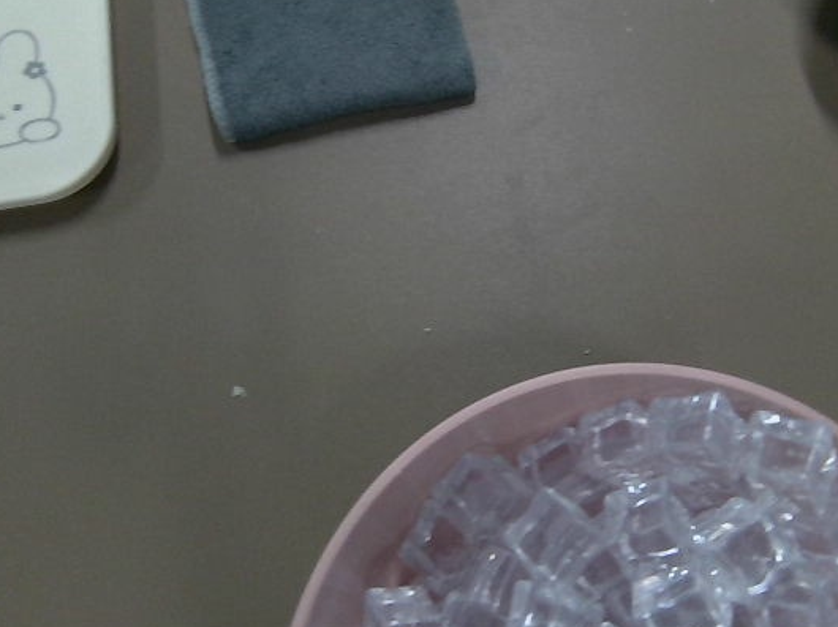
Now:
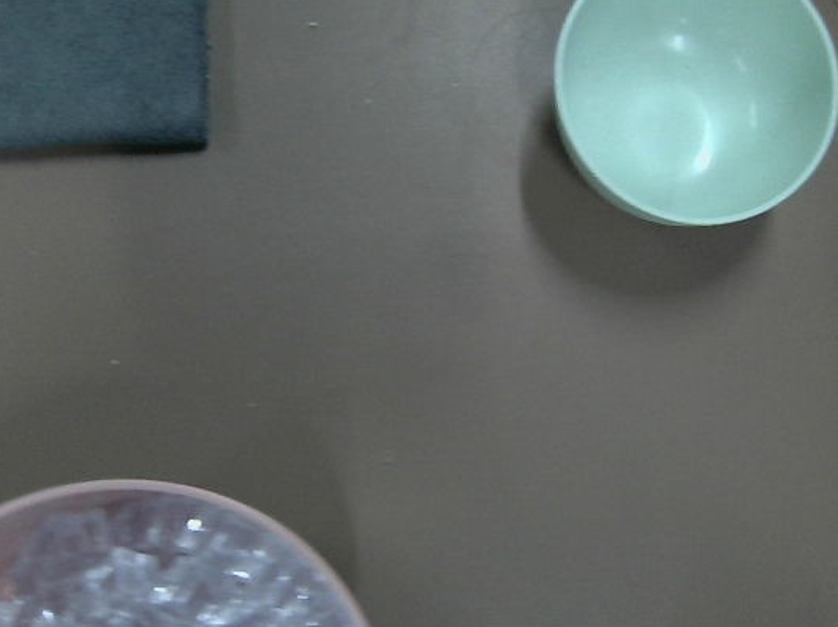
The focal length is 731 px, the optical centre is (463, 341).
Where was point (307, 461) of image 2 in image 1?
hidden
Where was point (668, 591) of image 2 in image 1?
out of view
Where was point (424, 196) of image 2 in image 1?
[711, 106]
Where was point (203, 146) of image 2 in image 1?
[472, 95]
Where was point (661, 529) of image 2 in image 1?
out of view
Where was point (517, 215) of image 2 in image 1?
[813, 108]
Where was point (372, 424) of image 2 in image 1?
[724, 346]
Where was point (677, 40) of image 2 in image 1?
out of view
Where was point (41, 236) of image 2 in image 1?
[326, 211]
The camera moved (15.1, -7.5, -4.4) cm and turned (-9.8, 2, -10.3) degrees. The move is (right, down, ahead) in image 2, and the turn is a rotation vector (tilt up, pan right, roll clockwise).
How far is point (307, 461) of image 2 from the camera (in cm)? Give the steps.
In image 1: hidden, so can't triangulate
Depth ≈ 36.1 cm
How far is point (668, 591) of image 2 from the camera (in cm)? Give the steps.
In image 1: out of view, so can't triangulate
Depth ≈ 36.8 cm
